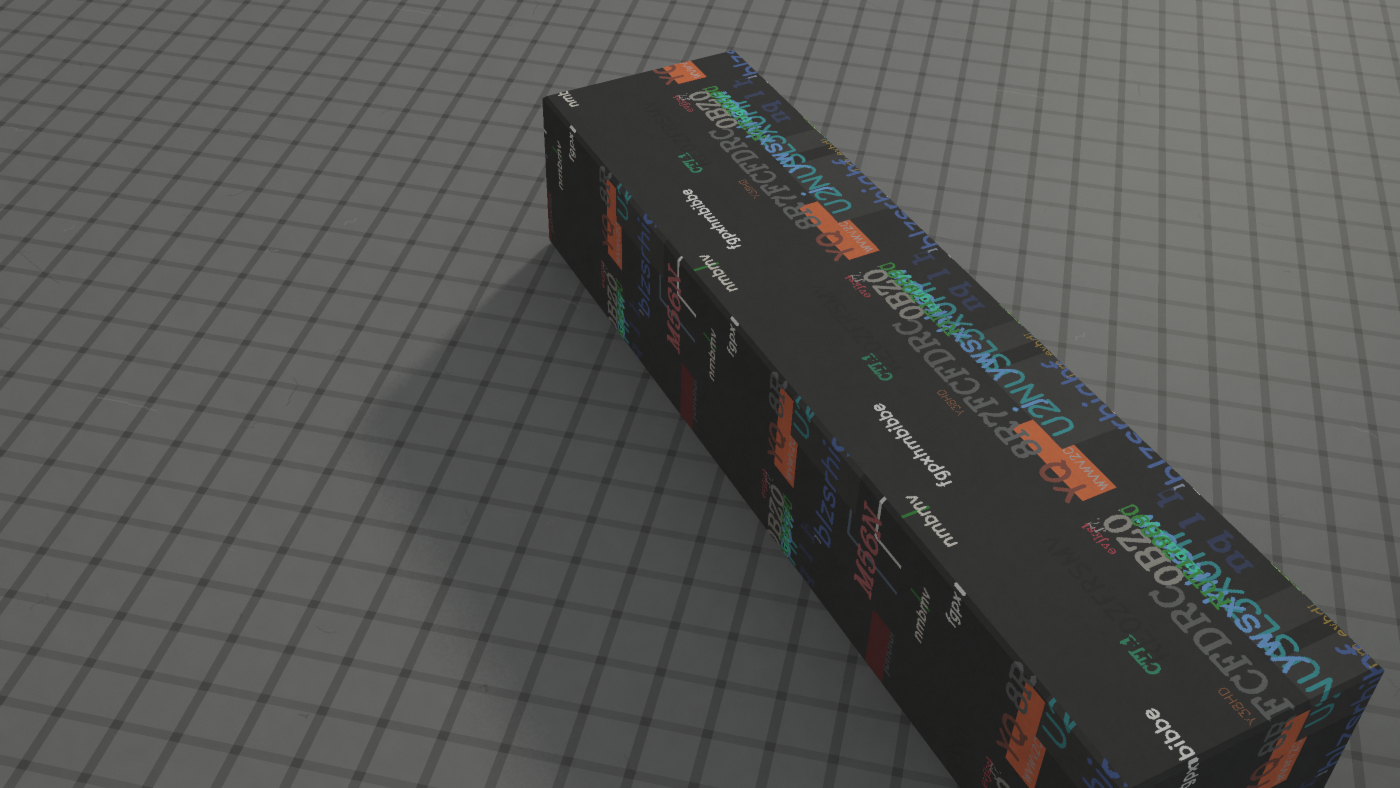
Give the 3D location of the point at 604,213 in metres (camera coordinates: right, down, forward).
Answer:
(-0.020, -0.038, 0.329)

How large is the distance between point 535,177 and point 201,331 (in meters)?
0.093

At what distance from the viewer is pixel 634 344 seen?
13.28 inches

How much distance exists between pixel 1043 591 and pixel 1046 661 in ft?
0.045

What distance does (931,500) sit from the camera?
253 millimetres

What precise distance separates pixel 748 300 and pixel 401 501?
0.262ft

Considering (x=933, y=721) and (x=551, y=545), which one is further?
(x=551, y=545)

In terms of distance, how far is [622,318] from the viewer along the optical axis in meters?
0.339

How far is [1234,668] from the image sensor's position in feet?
0.750

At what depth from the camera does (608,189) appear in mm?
323

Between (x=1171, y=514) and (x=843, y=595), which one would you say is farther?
(x=843, y=595)

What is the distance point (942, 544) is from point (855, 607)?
34mm

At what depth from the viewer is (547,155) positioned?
352 mm

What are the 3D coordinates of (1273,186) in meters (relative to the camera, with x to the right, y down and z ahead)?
(0.147, -0.053, 0.395)

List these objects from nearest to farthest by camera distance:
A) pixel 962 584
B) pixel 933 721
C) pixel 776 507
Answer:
pixel 962 584
pixel 933 721
pixel 776 507

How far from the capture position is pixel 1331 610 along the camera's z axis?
29.0 cm

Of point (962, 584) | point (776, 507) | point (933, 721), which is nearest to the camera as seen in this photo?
point (962, 584)

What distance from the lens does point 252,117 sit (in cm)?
40.7

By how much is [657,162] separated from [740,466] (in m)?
0.068

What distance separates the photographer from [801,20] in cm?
45.3

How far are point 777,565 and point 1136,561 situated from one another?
7.5 cm

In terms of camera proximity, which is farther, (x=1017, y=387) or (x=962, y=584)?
(x=1017, y=387)

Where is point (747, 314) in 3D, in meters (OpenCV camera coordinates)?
(0.009, -0.015, 0.287)
